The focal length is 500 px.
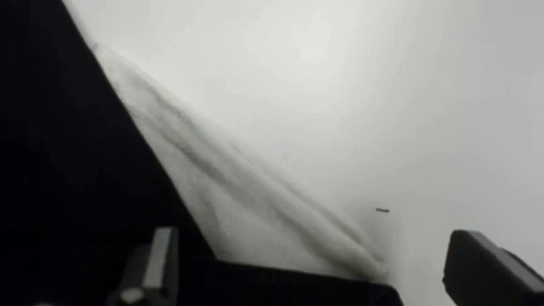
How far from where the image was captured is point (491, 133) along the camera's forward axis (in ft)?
0.652

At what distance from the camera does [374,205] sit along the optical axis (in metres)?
0.200

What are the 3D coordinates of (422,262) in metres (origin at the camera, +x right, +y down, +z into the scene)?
(0.058, 0.043, 0.199)

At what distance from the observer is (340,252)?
0.650 feet

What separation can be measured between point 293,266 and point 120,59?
11.0 centimetres

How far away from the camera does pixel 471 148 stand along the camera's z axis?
0.199 metres

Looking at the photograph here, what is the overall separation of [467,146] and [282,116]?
70 millimetres

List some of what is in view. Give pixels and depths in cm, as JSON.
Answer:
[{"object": "towel", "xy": [250, 218], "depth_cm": 20.1}]

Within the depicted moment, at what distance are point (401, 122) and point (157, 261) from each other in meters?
0.113

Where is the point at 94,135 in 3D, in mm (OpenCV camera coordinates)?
(-72, -7, 199)

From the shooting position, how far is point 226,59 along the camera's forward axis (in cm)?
20.4

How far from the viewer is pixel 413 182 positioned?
20.0 cm

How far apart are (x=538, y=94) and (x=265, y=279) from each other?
12.1 centimetres

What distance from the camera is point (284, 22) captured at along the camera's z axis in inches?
7.98

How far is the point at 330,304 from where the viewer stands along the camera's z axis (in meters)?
0.185
